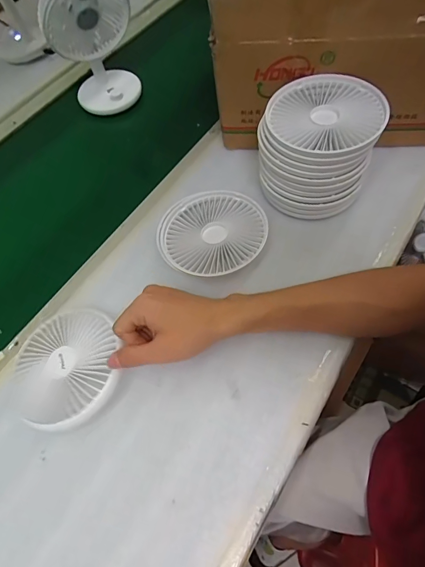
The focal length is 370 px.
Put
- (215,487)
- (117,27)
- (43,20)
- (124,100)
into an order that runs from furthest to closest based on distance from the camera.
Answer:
(124,100), (117,27), (43,20), (215,487)

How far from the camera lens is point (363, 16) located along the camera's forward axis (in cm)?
38.9

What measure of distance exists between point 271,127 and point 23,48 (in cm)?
61.4

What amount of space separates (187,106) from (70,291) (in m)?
0.460

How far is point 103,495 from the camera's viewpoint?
36.2 centimetres

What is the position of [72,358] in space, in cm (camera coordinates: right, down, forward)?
(-14.6, 7.9, 39.8)

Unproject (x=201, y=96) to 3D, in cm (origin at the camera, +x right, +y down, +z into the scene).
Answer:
(-2.2, -36.6, 72.4)

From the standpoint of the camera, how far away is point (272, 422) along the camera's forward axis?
0.372 metres

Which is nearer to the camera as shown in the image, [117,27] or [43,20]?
[43,20]

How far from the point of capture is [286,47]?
42.0 cm

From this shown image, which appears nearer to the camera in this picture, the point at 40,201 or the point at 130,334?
the point at 130,334

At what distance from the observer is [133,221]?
524 mm

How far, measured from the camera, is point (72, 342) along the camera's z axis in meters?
0.407

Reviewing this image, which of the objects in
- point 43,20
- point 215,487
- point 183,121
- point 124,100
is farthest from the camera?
point 183,121

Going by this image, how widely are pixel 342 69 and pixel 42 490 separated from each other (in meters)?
0.560

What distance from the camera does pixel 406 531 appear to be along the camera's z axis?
0.443m

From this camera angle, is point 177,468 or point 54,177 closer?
point 177,468

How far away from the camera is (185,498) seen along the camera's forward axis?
13.79 inches

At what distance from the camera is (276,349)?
398 millimetres

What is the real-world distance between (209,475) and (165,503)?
0.156ft

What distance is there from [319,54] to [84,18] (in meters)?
0.355

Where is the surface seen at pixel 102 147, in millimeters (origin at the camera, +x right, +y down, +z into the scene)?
(-215, -269, 737)

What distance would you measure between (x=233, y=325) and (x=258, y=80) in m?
0.314
